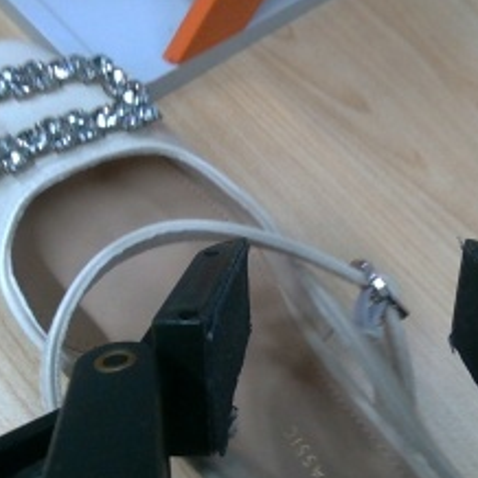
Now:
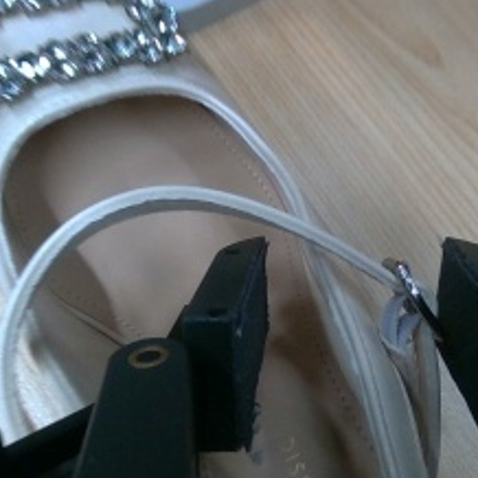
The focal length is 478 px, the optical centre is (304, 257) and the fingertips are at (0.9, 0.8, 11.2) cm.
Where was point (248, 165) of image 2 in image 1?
[218, 209]
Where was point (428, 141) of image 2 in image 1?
[367, 174]
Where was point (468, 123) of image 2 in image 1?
[398, 156]
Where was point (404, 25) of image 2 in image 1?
[333, 80]
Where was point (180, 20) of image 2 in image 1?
[149, 92]
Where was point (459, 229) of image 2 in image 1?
[404, 245]
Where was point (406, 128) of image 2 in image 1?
[347, 165]
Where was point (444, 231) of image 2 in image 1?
[391, 248]
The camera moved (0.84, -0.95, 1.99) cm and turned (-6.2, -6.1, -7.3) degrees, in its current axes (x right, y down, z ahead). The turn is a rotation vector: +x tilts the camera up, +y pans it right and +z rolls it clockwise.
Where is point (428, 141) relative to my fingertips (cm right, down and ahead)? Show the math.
Match in image 1: (367, 174)
Lens distortion: small
Corrected for the turn = (367, 174) rotated by (6.2, 6.1, 7.3) degrees = (436, 130)
Disparity in y = 130 − 141 = -11 px
Pixels from centre = 130 − 257 = -127 px
Depth = (focal length × move down − pixels from centre × move ahead) / disparity = (478 × (-0.95) − (-127) × 1.99) / (-11) = (-454.1 − (-252.73)) / (-11) = -201.37 / (-11) = 18.3 cm
Right of the camera = (x − centre x) × depth / focal length = (428 − 304) × 18.3 / 478 = 4.7 cm
Down from the camera = (y − centre y) × depth / focal length = (141 − 257) × 18.3 / 478 = -4.4 cm
Offset = (right, down, depth) − fingertips = (4.7, -4.4, 18.3) − (0.9, 0.8, 11.2) = (3.8, -5.2, 7.1) cm
Is that point where the fingertips would close? no
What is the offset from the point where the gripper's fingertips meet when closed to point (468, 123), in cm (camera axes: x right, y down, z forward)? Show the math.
Match in image 1: (398, 156)
Lens distortion: small
Corrected for the turn = (398, 156) rotated by (6.2, 6.1, 7.3) degrees = (472, 114)
Disparity in y = 114 − 123 = -9 px, too small to triangulate
Depth by eye ≈ 18.5 cm
Right of the camera = (x − centre x) × depth / focal length = (468 − 304) × 18.5 / 478 = 6.3 cm
Down from the camera = (y − centre y) × depth / focal length = (123 − 257) × 18.5 / 478 = -5.2 cm
Offset = (right, down, depth) − fingertips = (6.3, -5.2, 18.5) − (0.9, 0.8, 11.2) = (5.4, -6.0, 7.3) cm
Is that point where the fingertips would close? no
